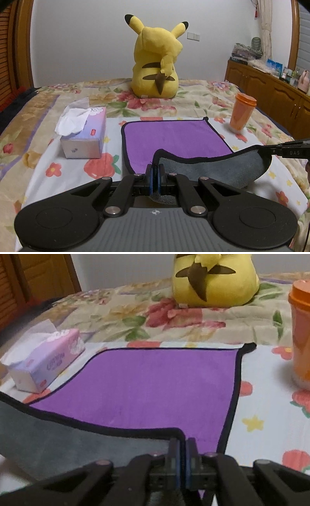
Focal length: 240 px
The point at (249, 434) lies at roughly 25.0 cm from the camera.
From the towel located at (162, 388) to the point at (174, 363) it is 6.4 cm.
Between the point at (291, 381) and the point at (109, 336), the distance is 45.1 cm.
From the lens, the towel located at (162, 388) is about 34.4 cm away.
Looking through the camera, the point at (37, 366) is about 40.9 cm away.
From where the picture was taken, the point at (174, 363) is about 39.1 cm away.
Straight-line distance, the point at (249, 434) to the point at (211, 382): 10.4 cm.
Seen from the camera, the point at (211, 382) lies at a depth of 33.2 cm.
